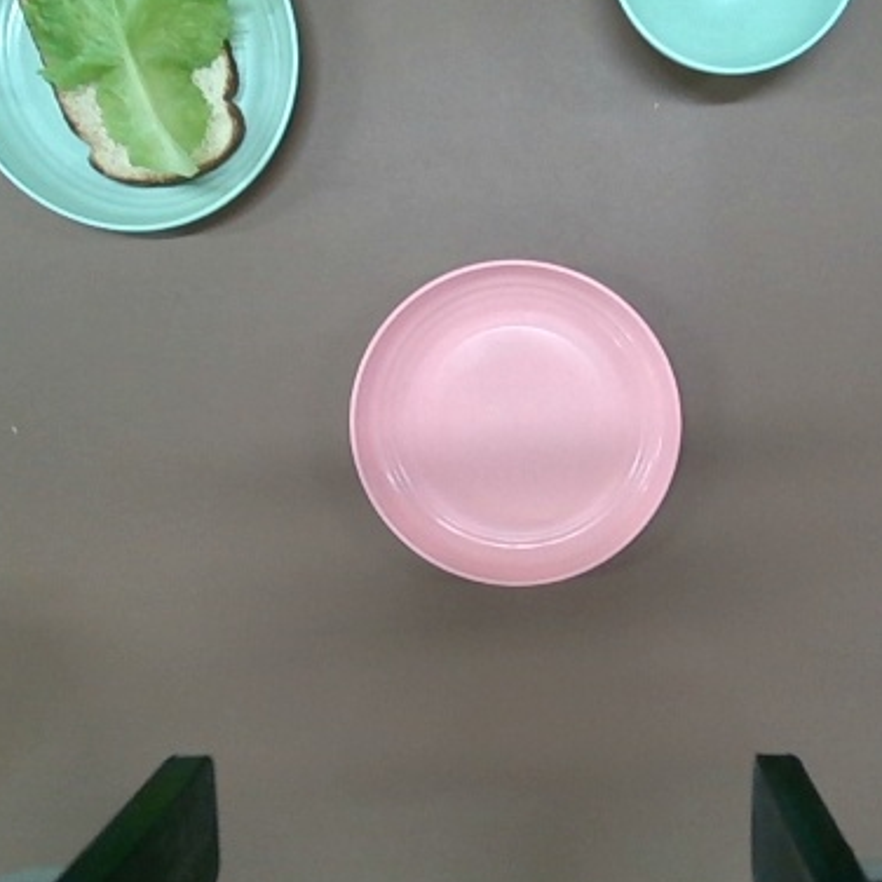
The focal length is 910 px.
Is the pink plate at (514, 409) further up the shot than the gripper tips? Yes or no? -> yes
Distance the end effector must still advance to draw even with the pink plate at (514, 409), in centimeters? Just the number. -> 40.5
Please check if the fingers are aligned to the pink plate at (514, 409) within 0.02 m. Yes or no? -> no
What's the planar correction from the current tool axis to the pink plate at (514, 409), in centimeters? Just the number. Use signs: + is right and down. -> (-0.9, -4.1)
